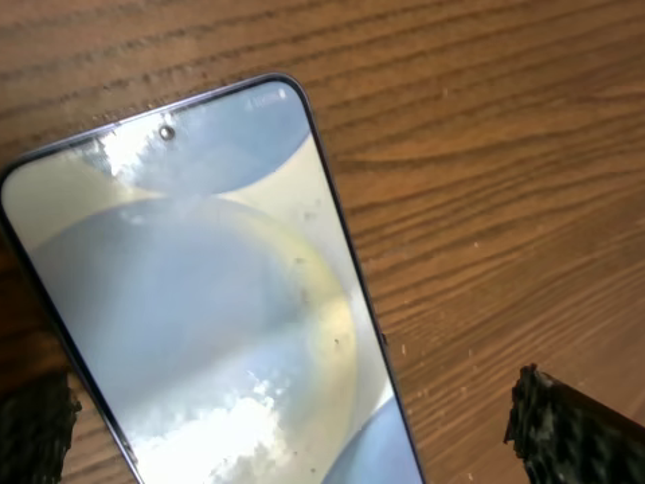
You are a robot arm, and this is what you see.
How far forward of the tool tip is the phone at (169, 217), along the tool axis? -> approximately 0.024 m
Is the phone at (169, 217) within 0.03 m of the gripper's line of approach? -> no
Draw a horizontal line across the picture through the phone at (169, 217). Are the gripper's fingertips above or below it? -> below
